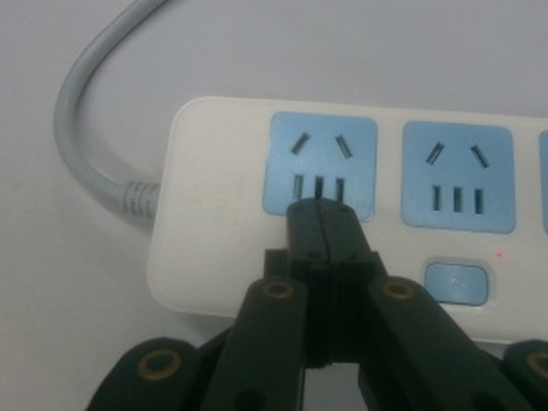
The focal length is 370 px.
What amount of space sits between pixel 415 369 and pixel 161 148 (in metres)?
0.130

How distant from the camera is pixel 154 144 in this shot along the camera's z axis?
0.506ft

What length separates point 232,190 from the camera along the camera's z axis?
0.382ft

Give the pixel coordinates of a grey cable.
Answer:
[67,112]

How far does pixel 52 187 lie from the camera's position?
0.500 feet

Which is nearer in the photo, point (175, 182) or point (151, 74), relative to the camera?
point (175, 182)

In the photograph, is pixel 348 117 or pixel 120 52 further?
pixel 120 52

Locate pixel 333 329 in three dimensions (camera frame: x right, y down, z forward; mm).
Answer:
(13, 26, 78)

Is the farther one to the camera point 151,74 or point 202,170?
point 151,74

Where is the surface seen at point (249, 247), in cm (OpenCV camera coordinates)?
(-0.7, 1.3, 11.2)

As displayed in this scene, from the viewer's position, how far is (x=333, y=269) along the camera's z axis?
0.075m

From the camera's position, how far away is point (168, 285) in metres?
0.111

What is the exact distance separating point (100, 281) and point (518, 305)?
141 millimetres

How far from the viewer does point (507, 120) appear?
116 millimetres

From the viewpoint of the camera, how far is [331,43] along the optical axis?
0.525 feet

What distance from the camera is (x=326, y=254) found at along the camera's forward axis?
7.7 centimetres

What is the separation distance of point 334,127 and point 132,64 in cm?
9.9

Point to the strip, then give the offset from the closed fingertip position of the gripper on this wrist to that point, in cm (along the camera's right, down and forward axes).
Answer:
(213, 213), offset (-3.0, -0.4, 0.3)
